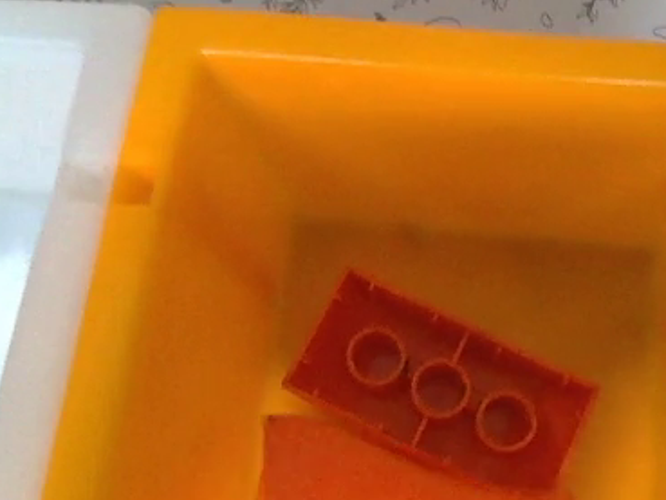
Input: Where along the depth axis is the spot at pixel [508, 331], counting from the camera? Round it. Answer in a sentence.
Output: Along the camera's viewing axis, the spot at pixel [508, 331] is 18 cm out.
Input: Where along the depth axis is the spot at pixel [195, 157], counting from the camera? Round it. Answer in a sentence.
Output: Along the camera's viewing axis, the spot at pixel [195, 157] is 13 cm out.
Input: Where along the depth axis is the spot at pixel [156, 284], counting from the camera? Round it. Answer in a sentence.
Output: Along the camera's viewing axis, the spot at pixel [156, 284] is 12 cm out.
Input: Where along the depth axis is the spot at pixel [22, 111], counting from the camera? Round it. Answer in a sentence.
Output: Along the camera's viewing axis, the spot at pixel [22, 111] is 16 cm out.
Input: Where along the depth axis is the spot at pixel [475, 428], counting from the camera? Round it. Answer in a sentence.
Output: Along the camera's viewing axis, the spot at pixel [475, 428] is 14 cm out.
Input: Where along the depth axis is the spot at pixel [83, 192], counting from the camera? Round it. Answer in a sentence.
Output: Along the camera's viewing axis, the spot at pixel [83, 192] is 12 cm out.
